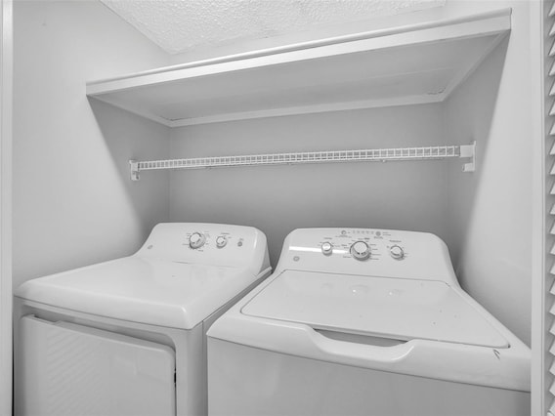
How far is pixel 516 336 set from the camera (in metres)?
0.73

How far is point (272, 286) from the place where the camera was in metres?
1.03

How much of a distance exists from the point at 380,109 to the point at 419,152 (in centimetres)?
32

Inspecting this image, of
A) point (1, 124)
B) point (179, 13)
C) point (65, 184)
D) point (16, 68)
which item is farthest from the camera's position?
point (179, 13)

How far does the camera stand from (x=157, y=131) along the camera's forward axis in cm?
183

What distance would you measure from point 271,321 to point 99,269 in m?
0.91

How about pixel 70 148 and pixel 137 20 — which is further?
pixel 137 20

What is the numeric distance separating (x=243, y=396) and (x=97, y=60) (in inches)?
64.7

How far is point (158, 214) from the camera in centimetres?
184

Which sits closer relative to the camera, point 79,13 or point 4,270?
point 4,270

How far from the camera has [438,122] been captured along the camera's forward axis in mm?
1463

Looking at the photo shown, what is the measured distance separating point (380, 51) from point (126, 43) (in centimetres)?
141

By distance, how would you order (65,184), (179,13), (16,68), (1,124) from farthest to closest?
(179,13), (65,184), (16,68), (1,124)

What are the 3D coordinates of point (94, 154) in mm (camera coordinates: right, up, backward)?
(-929, 269, -1373)

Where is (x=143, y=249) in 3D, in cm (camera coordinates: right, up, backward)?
(-74, -23, -149)

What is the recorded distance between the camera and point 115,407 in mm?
796

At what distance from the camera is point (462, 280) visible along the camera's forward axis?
123cm

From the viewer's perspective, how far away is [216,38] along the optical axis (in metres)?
1.71

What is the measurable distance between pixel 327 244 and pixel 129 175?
1199 millimetres

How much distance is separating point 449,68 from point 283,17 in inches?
35.7

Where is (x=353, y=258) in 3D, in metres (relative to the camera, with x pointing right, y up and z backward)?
(0.33, -0.22, -1.21)

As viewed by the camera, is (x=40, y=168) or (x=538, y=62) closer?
(x=538, y=62)

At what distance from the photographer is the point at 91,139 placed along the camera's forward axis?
1.36 m
